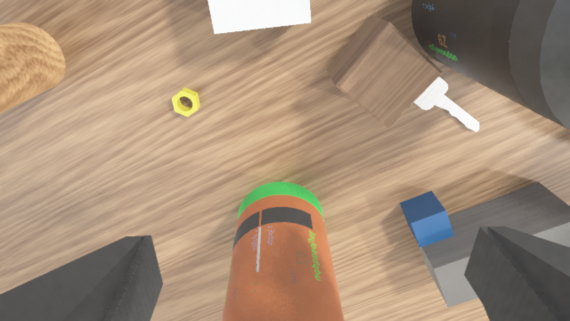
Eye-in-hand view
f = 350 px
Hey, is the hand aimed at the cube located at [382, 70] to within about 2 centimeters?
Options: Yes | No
No
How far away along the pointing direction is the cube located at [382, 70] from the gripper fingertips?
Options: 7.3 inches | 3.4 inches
3.4 inches
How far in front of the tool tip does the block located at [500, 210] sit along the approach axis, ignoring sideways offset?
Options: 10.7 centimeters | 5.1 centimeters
10.7 centimeters
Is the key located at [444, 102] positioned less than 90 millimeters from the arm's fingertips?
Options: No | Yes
No
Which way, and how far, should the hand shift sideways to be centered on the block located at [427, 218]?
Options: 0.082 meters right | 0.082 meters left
0.082 meters right
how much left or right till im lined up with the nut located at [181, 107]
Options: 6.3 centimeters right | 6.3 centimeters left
6.3 centimeters left
